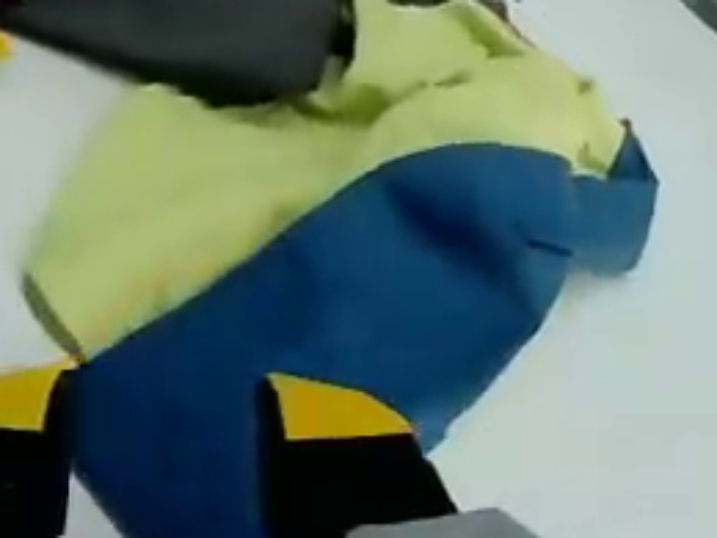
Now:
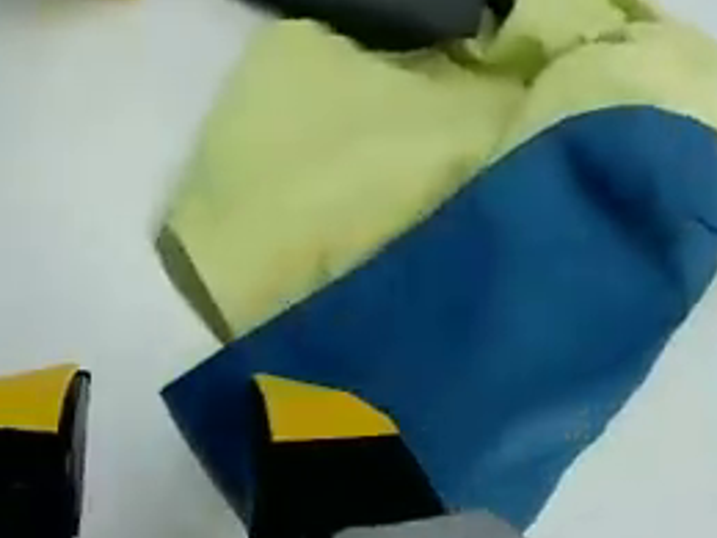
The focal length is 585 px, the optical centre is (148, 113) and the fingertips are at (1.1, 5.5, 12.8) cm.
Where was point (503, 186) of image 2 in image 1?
[326, 223]
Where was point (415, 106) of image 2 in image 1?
[254, 155]
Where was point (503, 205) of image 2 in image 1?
[325, 240]
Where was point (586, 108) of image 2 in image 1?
[414, 150]
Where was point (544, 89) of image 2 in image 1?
[378, 134]
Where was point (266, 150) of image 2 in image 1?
[113, 200]
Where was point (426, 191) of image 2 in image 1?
[254, 231]
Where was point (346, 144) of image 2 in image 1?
[183, 194]
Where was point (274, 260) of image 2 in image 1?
[119, 295]
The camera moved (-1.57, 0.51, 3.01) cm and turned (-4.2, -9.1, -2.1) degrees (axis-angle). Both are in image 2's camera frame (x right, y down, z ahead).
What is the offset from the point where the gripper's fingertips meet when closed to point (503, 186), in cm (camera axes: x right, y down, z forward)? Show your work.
In image 1: (326, 223)
Lens distortion: too large to triangulate
Depth by eye ≈ 14.7 cm
Right of the camera ≈ 10.4 cm
Down from the camera ≈ 2.1 cm
Offset = (right, down, depth) − fingertips = (10.4, 2.1, 14.7) − (1.1, 5.5, 12.8) = (9.3, -3.4, 1.9) cm
Between the fingers? no
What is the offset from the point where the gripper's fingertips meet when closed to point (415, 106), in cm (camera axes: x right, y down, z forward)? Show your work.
In image 1: (254, 155)
Lens distortion: too large to triangulate
Depth by eye ≈ 18.6 cm
Right of the camera ≈ 9.2 cm
Down from the camera ≈ -0.2 cm
Offset = (right, down, depth) − fingertips = (9.2, -0.2, 18.6) − (1.1, 5.5, 12.8) = (8.1, -5.7, 5.8) cm
Between the fingers? no
